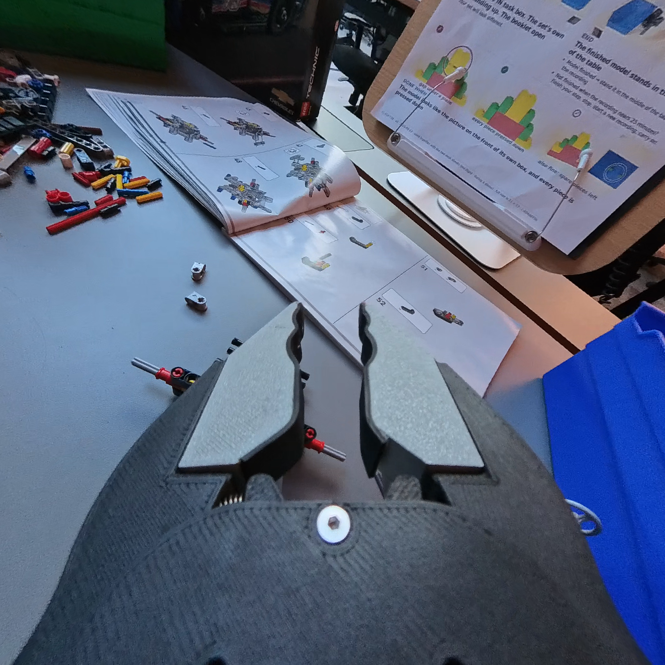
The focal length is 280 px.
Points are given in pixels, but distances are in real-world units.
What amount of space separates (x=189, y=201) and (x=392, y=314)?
0.225 metres

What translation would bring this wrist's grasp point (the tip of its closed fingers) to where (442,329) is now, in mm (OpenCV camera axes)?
(109, 11, 122)

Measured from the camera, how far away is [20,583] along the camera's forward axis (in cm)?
11.3

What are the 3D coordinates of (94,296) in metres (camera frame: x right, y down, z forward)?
(-0.161, -0.024, 0.189)

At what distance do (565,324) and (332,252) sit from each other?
32.1 centimetres

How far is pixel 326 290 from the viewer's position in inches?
10.03

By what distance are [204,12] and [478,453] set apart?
2.154 ft

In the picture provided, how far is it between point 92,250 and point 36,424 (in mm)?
130

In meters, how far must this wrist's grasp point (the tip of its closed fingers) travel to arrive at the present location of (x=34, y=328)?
0.179

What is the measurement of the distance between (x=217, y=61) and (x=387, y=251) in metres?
0.444

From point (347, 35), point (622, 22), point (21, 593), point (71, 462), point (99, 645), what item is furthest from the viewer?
point (347, 35)

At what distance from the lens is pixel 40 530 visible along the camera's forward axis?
0.123 metres

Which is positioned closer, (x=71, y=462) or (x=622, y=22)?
(x=71, y=462)

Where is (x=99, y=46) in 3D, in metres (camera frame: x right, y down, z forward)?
(-0.294, -0.361, 0.352)

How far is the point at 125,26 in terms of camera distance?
0.350 meters

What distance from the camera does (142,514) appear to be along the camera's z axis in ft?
0.179

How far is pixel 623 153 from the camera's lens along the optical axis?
27.0 centimetres

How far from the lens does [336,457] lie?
6.48 inches

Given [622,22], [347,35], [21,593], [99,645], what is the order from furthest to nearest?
[347,35] > [622,22] > [21,593] > [99,645]

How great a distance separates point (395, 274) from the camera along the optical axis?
0.986 ft

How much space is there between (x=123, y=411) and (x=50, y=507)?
4.8 cm

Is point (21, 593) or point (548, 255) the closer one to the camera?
point (21, 593)

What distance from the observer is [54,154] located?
0.251 m

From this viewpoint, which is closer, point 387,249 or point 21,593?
point 21,593

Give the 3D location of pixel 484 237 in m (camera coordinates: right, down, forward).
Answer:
(0.231, -0.146, 0.426)

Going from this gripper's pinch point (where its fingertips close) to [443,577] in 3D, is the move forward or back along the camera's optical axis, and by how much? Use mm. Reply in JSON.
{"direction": "back", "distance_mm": 109}

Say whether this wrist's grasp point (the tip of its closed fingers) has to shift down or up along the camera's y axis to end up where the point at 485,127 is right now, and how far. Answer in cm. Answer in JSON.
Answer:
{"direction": "up", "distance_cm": 21.1}
